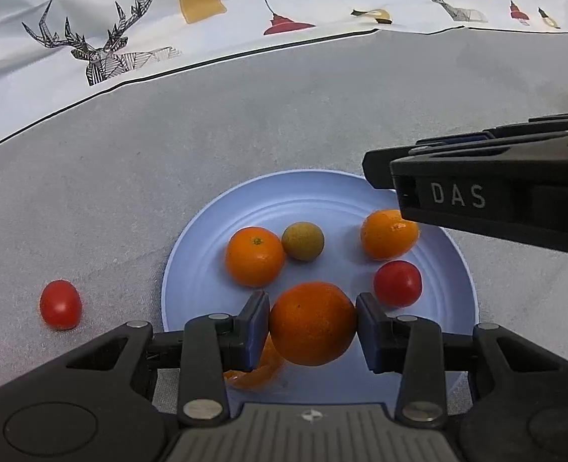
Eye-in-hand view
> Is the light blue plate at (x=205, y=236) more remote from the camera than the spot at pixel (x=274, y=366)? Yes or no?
Yes.
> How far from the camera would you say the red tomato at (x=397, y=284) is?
9.0 in.
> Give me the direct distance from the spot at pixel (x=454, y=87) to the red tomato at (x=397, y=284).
12.4 in.
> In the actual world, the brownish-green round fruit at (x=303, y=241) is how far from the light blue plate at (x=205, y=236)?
2.6 in.
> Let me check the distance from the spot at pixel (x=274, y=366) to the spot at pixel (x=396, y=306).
3.6 in.
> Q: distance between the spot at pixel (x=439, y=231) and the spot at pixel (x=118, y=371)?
9.3 in.
